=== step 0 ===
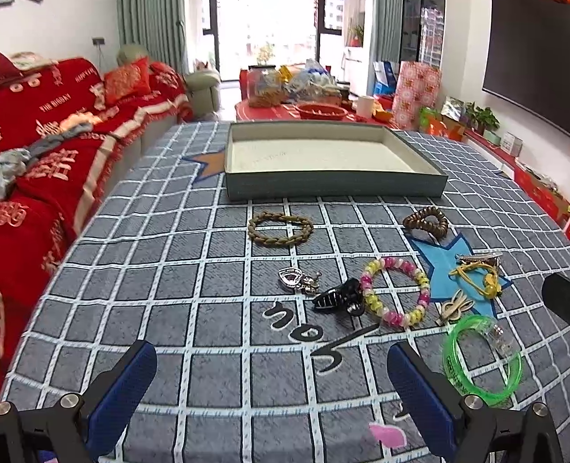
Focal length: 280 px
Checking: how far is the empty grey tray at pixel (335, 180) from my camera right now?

About 12.2 inches.

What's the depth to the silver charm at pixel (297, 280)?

Around 8.4 inches.

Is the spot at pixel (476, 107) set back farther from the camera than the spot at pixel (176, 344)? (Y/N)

Y

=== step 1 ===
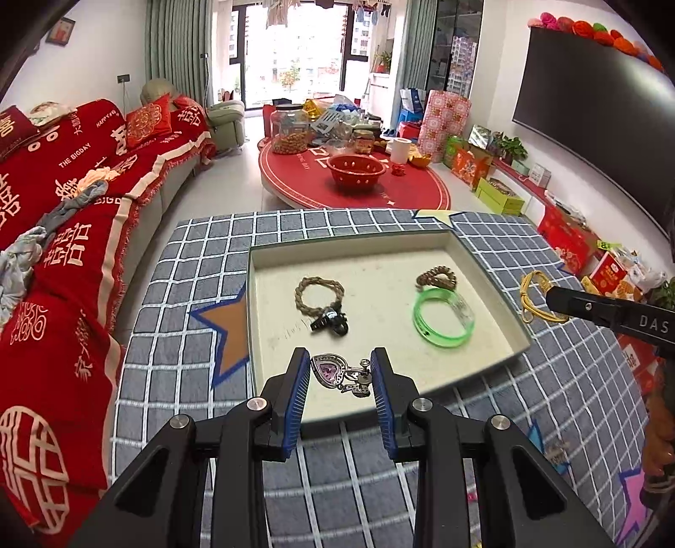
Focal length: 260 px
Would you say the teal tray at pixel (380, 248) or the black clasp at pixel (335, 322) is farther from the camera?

It's the teal tray.

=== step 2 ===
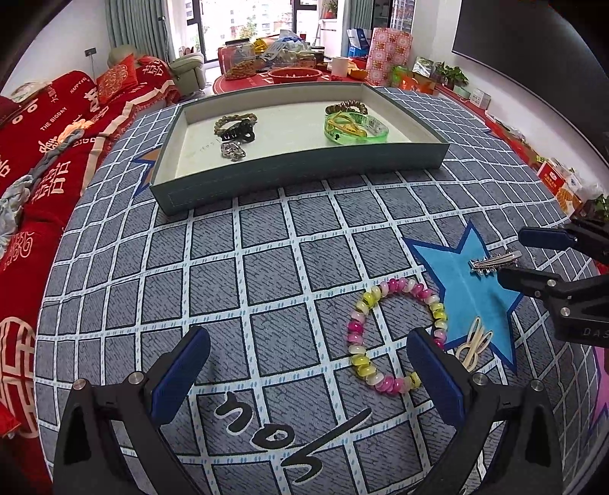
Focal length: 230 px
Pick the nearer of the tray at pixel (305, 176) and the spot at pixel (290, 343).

Pretty sure it's the spot at pixel (290, 343).

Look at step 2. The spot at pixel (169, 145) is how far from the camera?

It's about 7.8 inches away.

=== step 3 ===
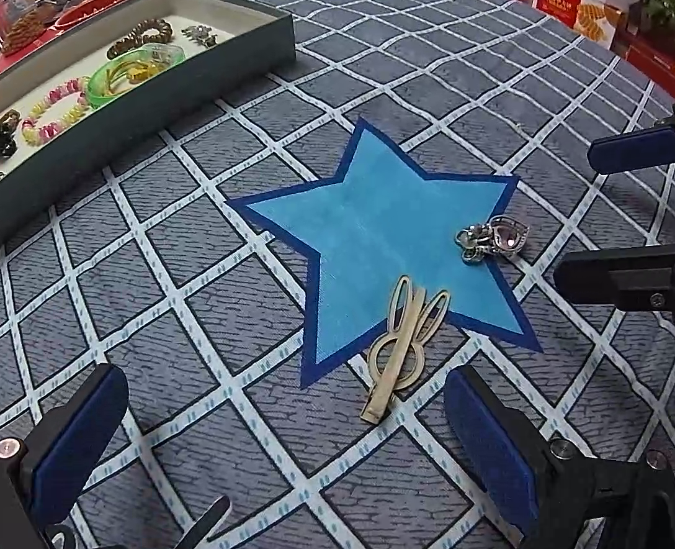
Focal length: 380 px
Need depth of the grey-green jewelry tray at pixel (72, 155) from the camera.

The camera is 6.2 inches from the grey-green jewelry tray at pixel (72, 155).

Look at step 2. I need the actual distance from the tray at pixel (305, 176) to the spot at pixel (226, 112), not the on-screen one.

I'd say 8.3 inches.

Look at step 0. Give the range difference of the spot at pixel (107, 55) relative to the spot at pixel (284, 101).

Something like 30.3 inches.

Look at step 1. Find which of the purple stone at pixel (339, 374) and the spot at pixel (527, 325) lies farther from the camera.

The spot at pixel (527, 325).

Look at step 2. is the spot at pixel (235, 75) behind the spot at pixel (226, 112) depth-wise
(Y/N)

Y

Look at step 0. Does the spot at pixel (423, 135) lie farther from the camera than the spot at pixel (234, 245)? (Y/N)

Y

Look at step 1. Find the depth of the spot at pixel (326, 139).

Roughly 41.8 inches from the viewpoint.

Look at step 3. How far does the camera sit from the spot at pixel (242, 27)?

I'd say 9.6 inches.

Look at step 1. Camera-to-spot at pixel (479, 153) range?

I'd estimate 74.1 inches.

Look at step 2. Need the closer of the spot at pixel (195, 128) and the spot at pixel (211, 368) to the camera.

I'd say the spot at pixel (211, 368).

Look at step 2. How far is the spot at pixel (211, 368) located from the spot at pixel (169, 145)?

roughly 8.8 inches

